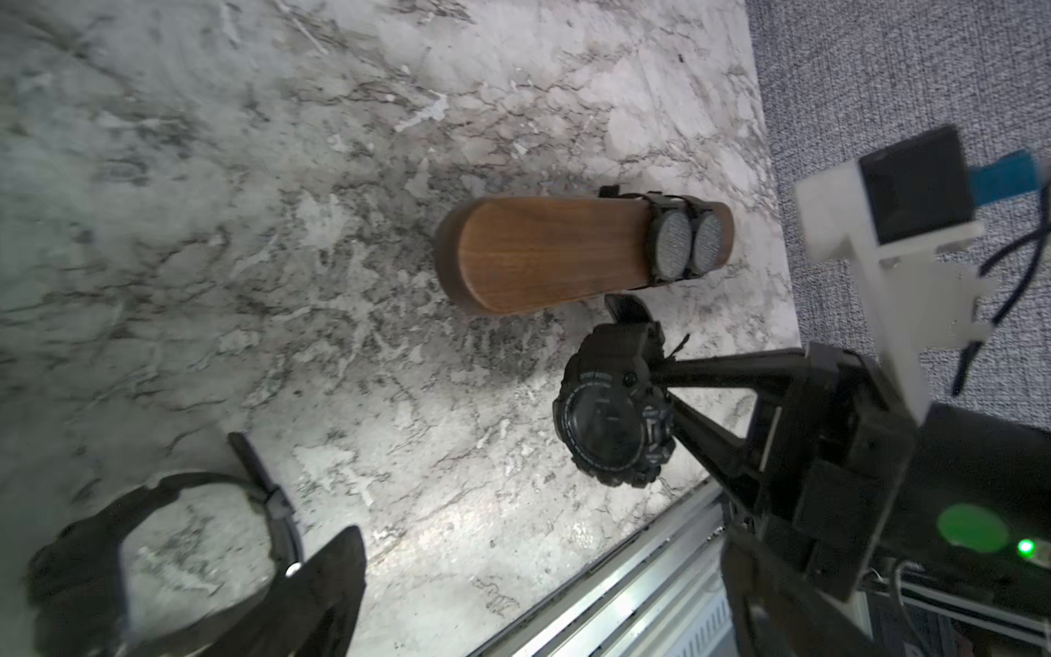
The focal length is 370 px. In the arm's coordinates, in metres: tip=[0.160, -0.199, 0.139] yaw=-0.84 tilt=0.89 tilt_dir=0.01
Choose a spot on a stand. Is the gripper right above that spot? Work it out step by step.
Stand: at (546, 257)
Where the gripper would land: (384, 467)
Error right in the image ~ 0.041 m
Error up in the image ~ 0.094 m
Image right, in the arm's axes = (cos(yaw), sin(yaw)) = (cos(-0.84), sin(-0.84)) = (0.667, -0.745)
Image up, in the arm's axes = (-sin(yaw), cos(yaw)) = (0.745, 0.667)
Move = error right * image right + error up * image up = 0.041 * (0.667, -0.745) + 0.094 * (0.745, 0.667) = (0.097, 0.032) m
New position = tip + move = (0.160, -0.199) + (0.097, 0.032) = (0.257, -0.167) m
Distance to move = sqrt(0.097**2 + 0.032**2) = 0.102 m
Lined up (within 0.02 m)? 0.102 >= 0.02, so no
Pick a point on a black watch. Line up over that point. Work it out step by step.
Black watch: at (612, 414)
Where the gripper would land: (384, 467)
Error right in the image ~ 0.057 m
Error up in the image ~ 0.029 m
Image right, in the arm's axes = (cos(yaw), sin(yaw)) = (cos(-0.84), sin(-0.84)) = (0.667, -0.745)
Image up, in the arm's axes = (-sin(yaw), cos(yaw)) = (0.745, 0.667)
Move = error right * image right + error up * image up = 0.057 * (0.667, -0.745) + 0.029 * (0.745, 0.667) = (0.060, -0.023) m
New position = tip + move = (0.160, -0.199) + (0.060, -0.023) = (0.220, -0.222) m
Distance to move = sqrt(0.060**2 + (-0.023)**2) = 0.064 m
Lined up to begin with (within 0.02 m)? 0.064 >= 0.02, so no
